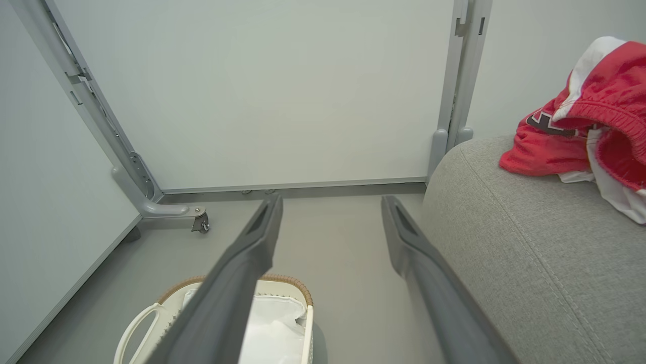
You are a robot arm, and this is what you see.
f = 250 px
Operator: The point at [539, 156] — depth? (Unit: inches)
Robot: Roughly 11.3 in from the viewpoint.
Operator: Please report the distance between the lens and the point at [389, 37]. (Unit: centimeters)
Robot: Approximately 57.9 cm.
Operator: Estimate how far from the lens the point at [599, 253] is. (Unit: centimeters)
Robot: Approximately 21.1 cm.
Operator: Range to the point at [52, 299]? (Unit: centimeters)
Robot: About 52.9 cm from the camera.
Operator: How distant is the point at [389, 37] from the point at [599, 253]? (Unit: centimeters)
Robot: I'd say 55.4 cm.
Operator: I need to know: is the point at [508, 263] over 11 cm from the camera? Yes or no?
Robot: Yes.
